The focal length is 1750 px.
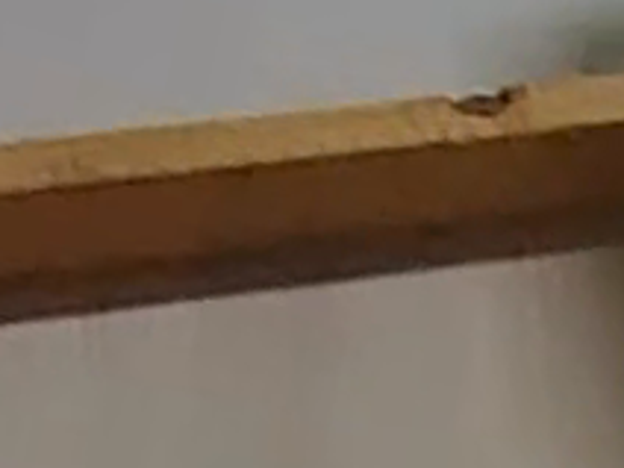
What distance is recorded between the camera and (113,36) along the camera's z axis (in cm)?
106.5

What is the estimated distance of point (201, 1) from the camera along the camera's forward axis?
3.304 ft

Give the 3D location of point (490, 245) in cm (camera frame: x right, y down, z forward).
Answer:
(5.8, 0.4, 56.9)

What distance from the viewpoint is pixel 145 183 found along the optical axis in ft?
1.74

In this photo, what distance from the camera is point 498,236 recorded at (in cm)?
56.6

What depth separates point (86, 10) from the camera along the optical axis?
105.4 centimetres

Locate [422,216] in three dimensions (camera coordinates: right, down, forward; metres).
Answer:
(0.035, -0.006, 0.559)

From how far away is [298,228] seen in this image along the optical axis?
55.3cm

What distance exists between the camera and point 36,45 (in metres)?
1.09

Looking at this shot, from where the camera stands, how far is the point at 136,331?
54.0 centimetres

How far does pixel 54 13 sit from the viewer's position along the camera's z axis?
1.06 metres

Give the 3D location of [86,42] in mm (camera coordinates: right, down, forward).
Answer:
(-134, -115, 1075)

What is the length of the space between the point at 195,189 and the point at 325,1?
45.6cm

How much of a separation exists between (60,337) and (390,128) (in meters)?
0.12

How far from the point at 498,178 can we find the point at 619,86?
4.7 centimetres

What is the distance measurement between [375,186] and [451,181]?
2.4 centimetres

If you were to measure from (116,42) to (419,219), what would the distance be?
0.54 m
